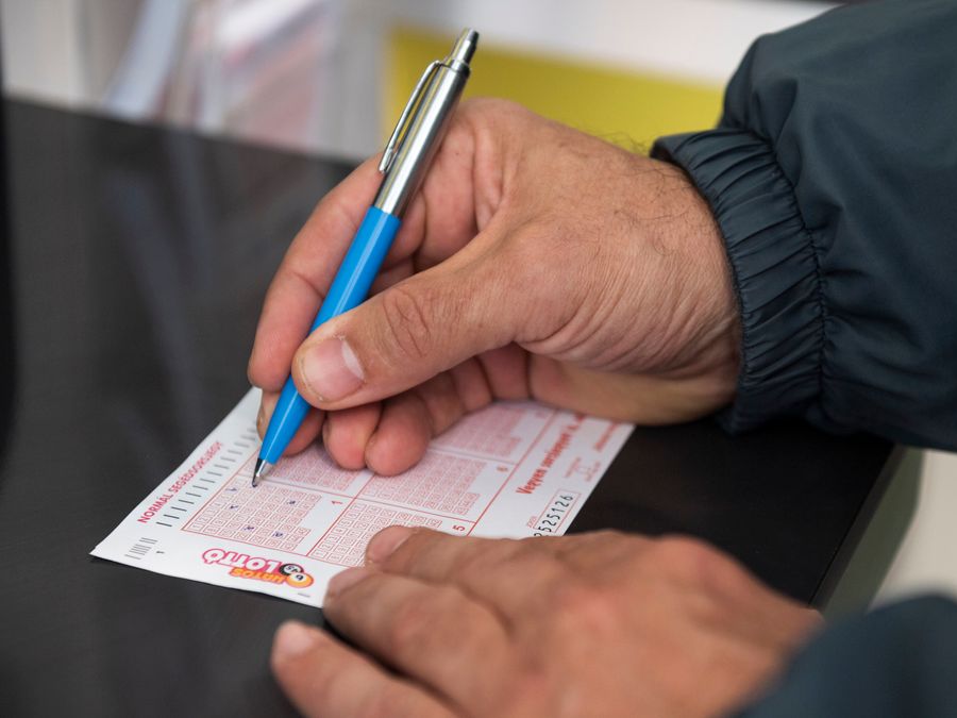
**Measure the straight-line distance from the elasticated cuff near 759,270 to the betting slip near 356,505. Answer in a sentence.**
Taking depth into account, the elasticated cuff near 759,270 and the betting slip near 356,505 are 0.114 meters apart.

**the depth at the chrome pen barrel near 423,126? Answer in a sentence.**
The chrome pen barrel near 423,126 sits 0.479 meters from the camera.

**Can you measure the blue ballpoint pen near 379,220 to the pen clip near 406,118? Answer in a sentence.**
A straight line from the blue ballpoint pen near 379,220 to the pen clip near 406,118 would be 0.030 meters long.

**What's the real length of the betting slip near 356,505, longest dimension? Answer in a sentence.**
The longest side of the betting slip near 356,505 is approximately 0.130 meters.

